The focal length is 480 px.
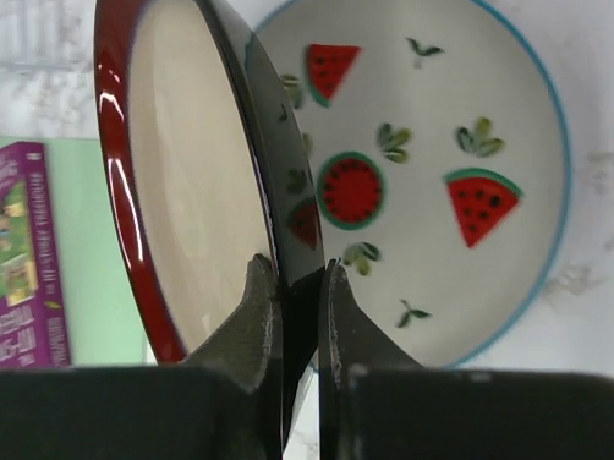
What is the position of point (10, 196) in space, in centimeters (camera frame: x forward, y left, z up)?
(40.7, 25.4, 2.9)

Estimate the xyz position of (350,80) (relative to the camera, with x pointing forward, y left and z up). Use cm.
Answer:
(25.0, -2.3, 8.0)

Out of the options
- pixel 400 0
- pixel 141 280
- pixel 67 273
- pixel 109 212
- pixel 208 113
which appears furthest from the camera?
pixel 67 273

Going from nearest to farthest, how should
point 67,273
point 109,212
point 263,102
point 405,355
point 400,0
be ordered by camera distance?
point 405,355 < point 263,102 < point 400,0 < point 109,212 < point 67,273

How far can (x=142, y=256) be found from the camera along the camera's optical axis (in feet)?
0.87

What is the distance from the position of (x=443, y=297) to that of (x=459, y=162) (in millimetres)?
67

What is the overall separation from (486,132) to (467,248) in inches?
2.16

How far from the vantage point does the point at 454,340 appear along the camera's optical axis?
23.6cm

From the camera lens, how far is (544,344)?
215 millimetres

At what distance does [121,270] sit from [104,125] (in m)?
0.15

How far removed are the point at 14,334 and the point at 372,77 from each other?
1.224 feet

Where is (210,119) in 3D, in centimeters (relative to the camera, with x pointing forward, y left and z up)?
(18.1, 3.7, 4.2)

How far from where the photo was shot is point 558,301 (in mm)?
211

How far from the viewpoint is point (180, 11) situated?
17.1 centimetres

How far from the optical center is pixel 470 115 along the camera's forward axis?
0.22 metres

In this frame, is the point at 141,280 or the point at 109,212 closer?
the point at 141,280

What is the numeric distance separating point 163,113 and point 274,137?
123 millimetres

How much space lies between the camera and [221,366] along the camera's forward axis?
0.251ft

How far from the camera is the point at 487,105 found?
0.719ft

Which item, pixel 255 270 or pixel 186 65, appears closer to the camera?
pixel 255 270

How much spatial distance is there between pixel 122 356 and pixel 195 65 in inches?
10.77

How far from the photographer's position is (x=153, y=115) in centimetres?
22.6
